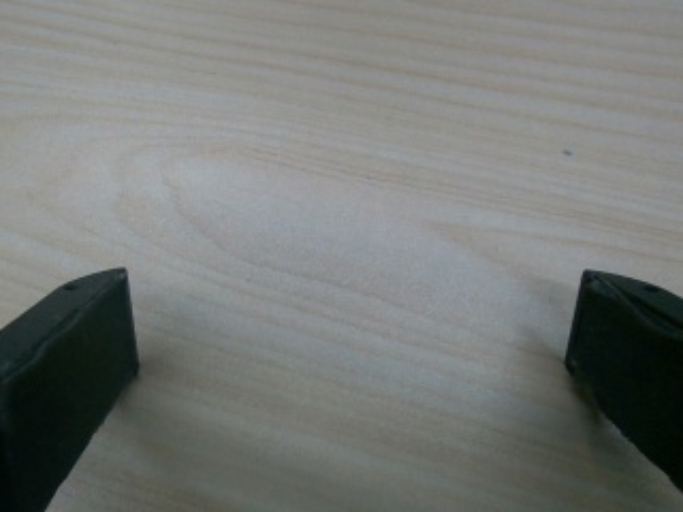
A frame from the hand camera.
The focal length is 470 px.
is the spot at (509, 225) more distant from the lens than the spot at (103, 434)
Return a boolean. True
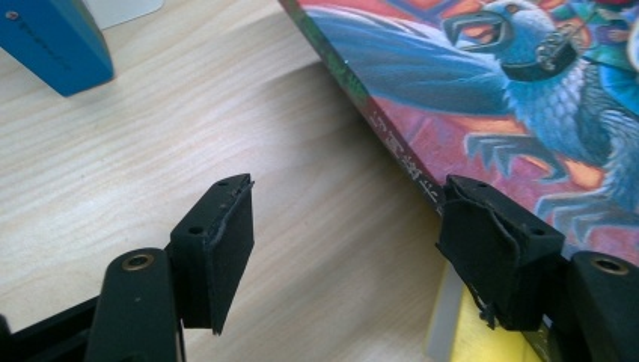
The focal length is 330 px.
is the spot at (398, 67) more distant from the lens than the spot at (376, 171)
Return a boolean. False
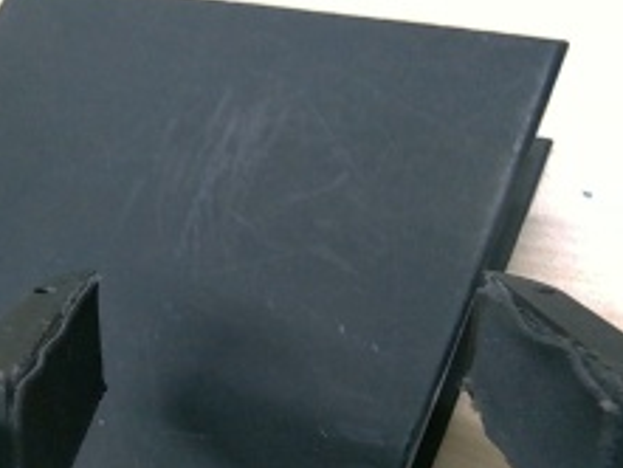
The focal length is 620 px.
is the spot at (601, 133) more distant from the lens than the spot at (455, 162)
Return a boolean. True
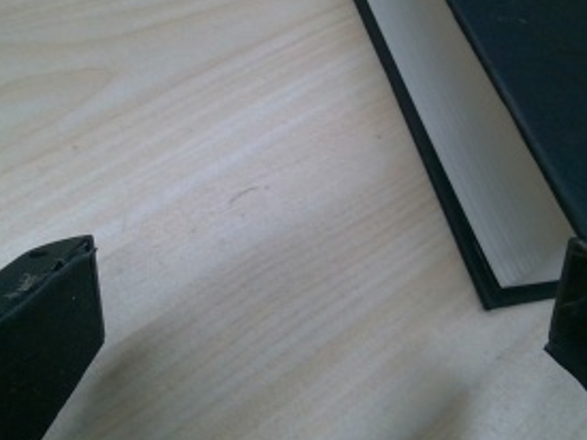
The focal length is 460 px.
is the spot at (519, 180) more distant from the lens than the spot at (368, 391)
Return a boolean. True
